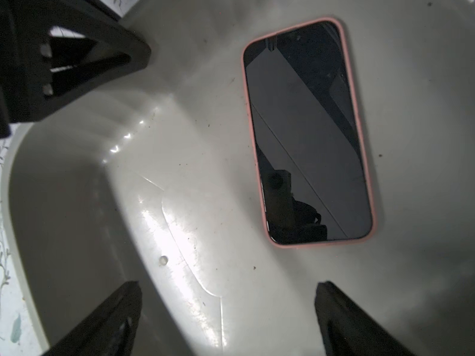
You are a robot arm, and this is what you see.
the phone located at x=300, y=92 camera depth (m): 0.152
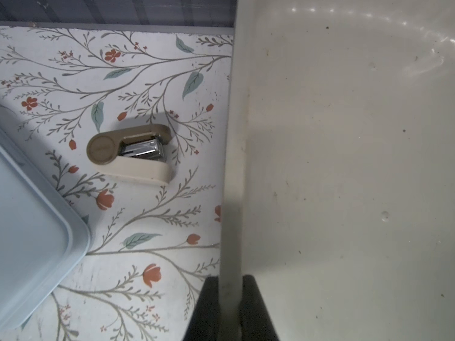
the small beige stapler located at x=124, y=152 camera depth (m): 0.172
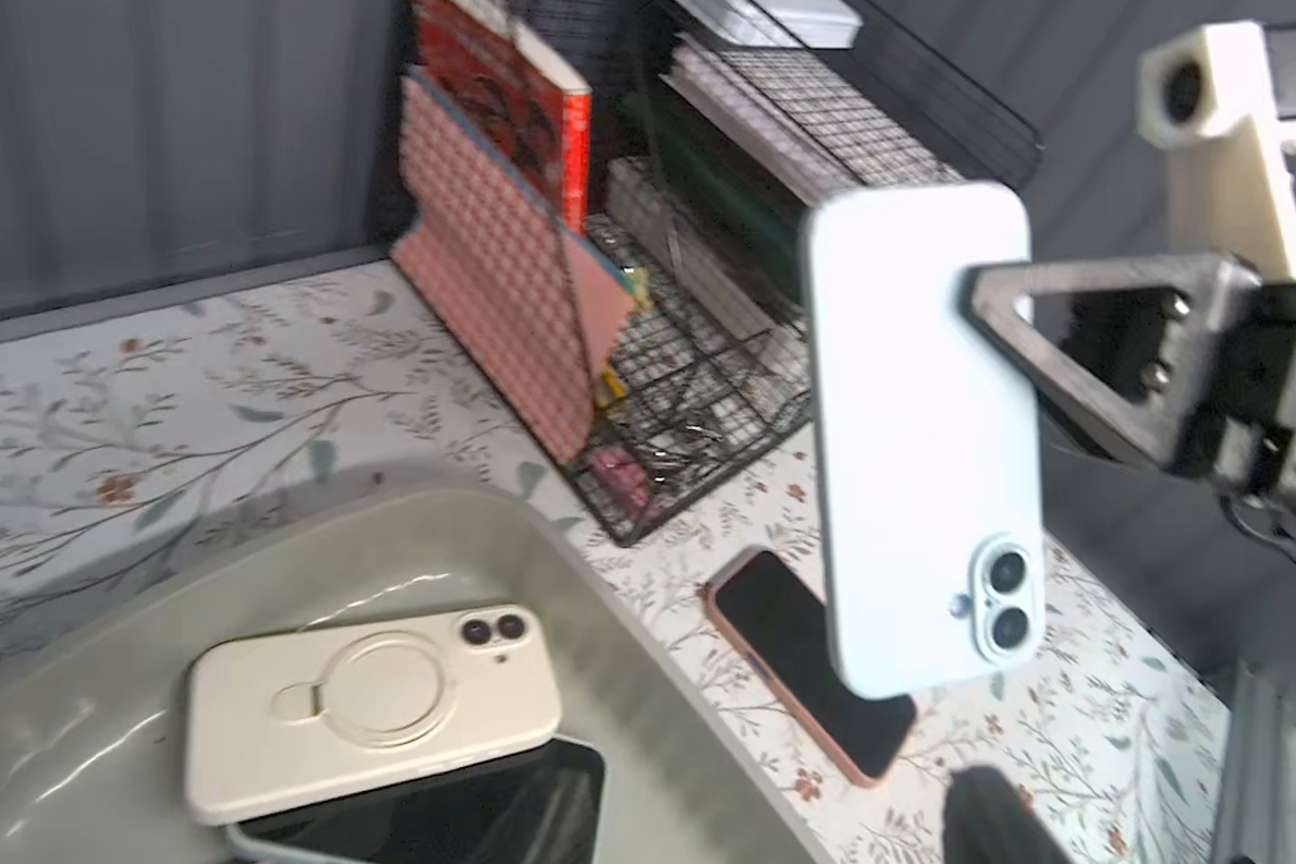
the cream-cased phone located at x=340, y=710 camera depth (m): 0.325
